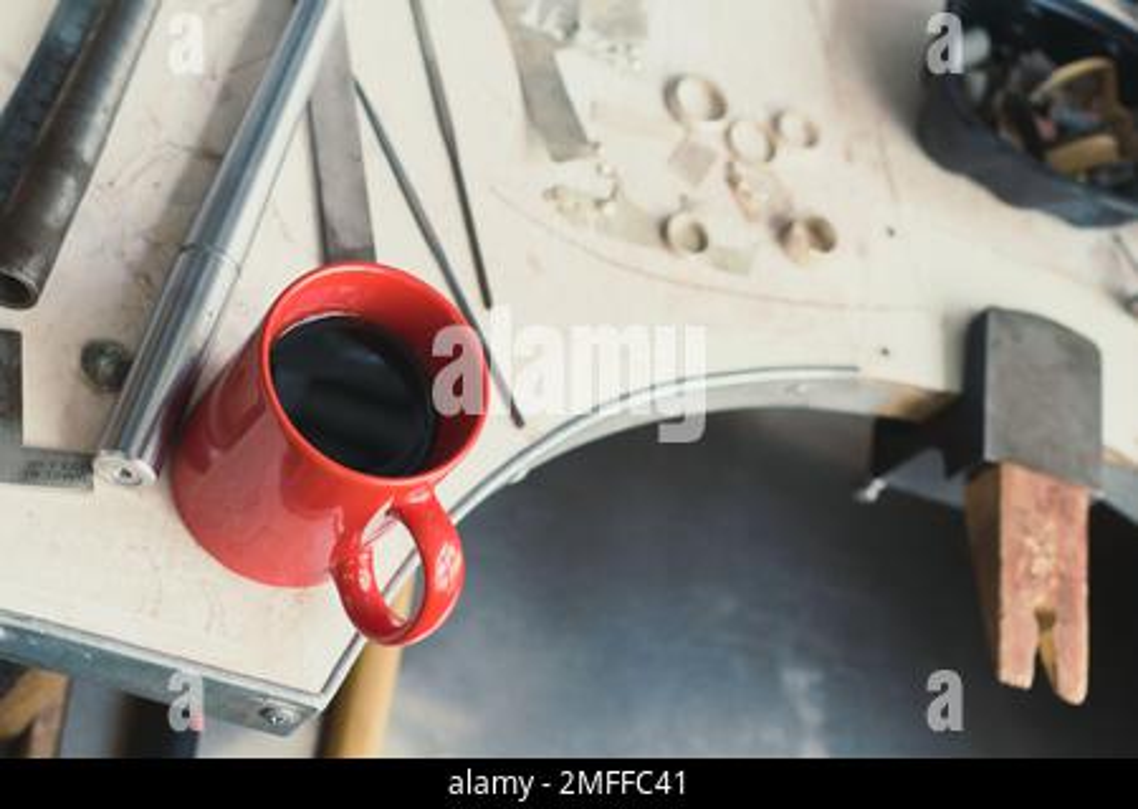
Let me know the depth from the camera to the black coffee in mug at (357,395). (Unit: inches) About 26.3 in.
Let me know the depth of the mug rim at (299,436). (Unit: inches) About 24.7 in.
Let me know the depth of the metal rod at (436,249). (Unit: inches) About 30.8 in.
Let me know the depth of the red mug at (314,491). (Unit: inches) About 25.1 in.
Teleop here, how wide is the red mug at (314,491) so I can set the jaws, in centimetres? About 9.5 cm.
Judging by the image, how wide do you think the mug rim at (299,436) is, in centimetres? About 8.5 cm.
